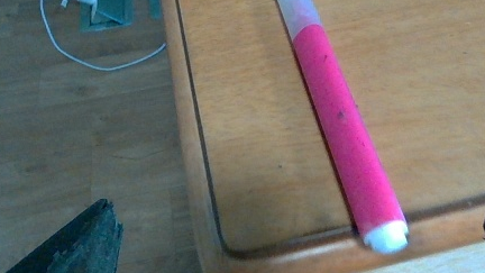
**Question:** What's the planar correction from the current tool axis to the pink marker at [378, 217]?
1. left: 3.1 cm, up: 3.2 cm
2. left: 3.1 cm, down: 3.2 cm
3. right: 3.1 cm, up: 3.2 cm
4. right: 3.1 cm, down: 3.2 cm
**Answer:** 4. right: 3.1 cm, down: 3.2 cm

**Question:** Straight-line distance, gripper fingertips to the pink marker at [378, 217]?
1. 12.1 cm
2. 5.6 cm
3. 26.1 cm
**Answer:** 2. 5.6 cm

